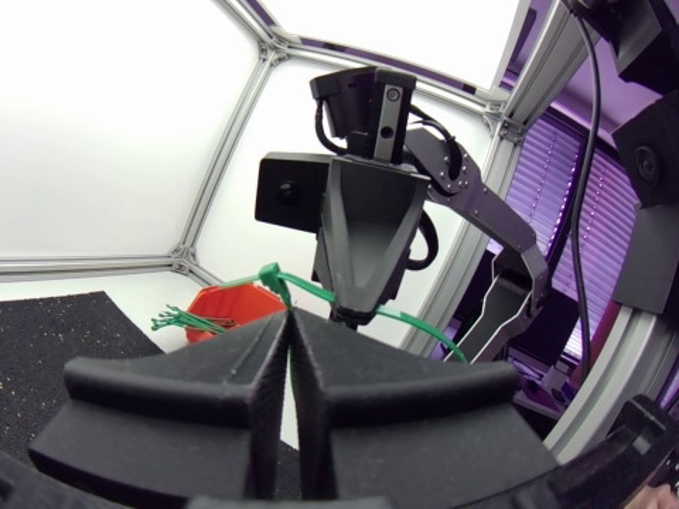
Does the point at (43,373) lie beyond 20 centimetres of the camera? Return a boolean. true
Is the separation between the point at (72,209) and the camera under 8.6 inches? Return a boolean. false
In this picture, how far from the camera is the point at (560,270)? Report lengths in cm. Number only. 209.2
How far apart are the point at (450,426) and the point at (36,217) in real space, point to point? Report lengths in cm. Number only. 74.3
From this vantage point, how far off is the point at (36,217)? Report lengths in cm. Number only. 43.0
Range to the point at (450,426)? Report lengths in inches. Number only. 1.6
